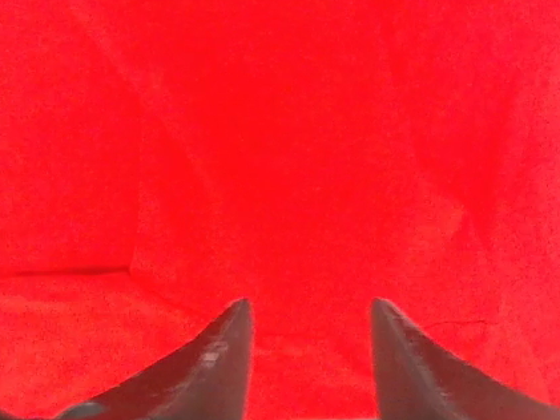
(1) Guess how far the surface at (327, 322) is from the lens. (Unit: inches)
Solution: Maybe 10.6 in.
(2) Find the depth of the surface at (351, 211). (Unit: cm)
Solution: The camera is 25.2 cm from the surface at (351, 211).
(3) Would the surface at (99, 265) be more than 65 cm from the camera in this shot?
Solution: Nope
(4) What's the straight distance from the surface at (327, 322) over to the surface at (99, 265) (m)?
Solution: I get 0.122 m.
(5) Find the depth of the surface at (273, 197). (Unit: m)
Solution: 0.253 m from the camera.
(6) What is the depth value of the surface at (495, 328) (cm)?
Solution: Its depth is about 26.2 cm.
